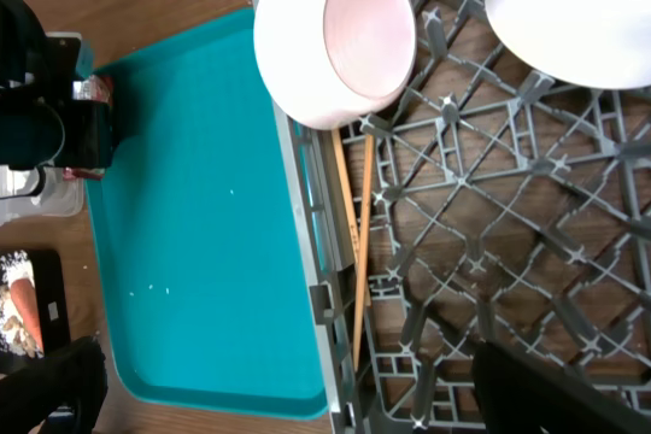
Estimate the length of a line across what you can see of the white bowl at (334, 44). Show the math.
Real span ≈ 10.4 cm
Edge pixels: (258, 64), (412, 64)
Apparent span = 412 − 258 = 154 px
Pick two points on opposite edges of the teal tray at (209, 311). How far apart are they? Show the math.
Real span ≈ 41.4 cm
Edge pixels: (159, 43), (226, 410)
Apparent span = √((226 − 159)² + (410 − 43)²) = 373 px
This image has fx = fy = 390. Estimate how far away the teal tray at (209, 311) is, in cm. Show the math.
Distance from the camera = focal length × real span / apparent span = 390 × 41.4 / 373 = 43.3 cm
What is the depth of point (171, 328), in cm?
47.0
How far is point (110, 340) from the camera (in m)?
0.496
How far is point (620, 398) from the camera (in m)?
0.283
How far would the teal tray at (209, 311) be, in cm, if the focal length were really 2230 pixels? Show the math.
Distance from the camera = focal length × real span / apparent span = 2230 × 41.4 / 373 = 247.5 cm
